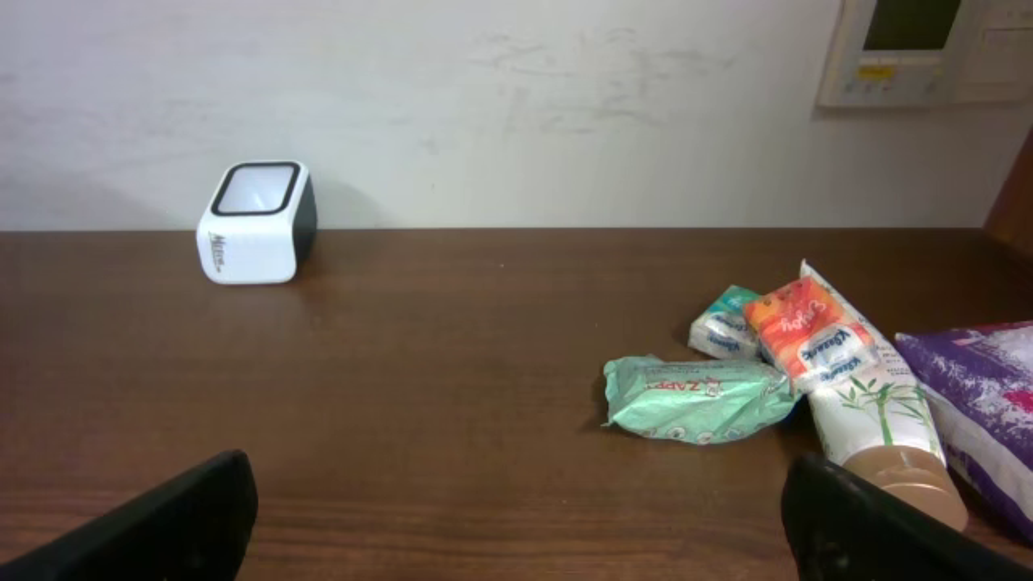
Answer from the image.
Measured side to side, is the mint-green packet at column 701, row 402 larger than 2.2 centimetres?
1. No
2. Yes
2
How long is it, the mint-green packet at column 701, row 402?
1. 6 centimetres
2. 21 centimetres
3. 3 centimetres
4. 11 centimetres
4
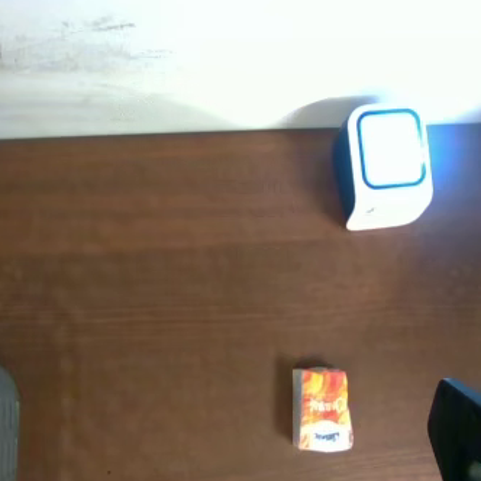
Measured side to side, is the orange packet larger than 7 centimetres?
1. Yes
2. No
2
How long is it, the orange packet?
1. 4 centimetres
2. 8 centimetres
2
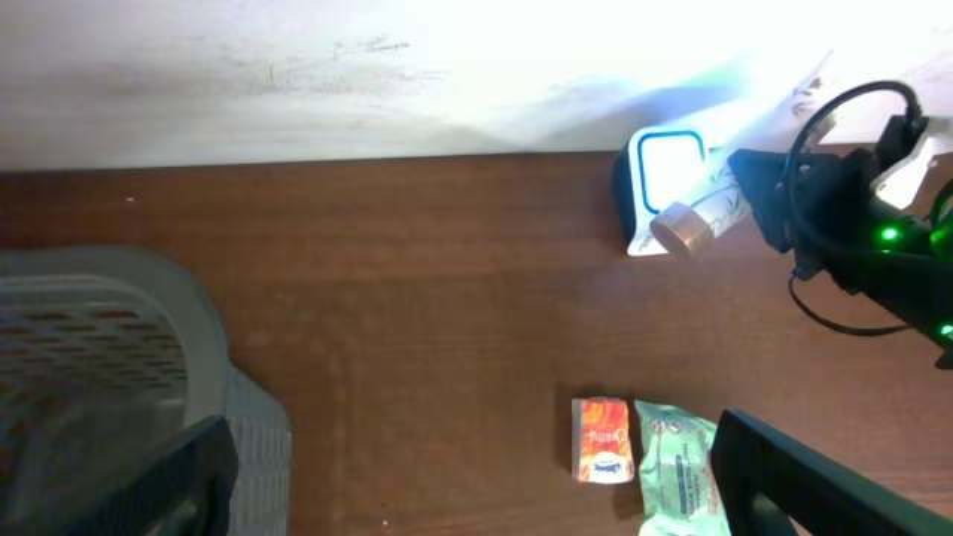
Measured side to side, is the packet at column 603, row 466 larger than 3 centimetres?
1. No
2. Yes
2
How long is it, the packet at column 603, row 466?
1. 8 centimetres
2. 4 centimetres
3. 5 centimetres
1
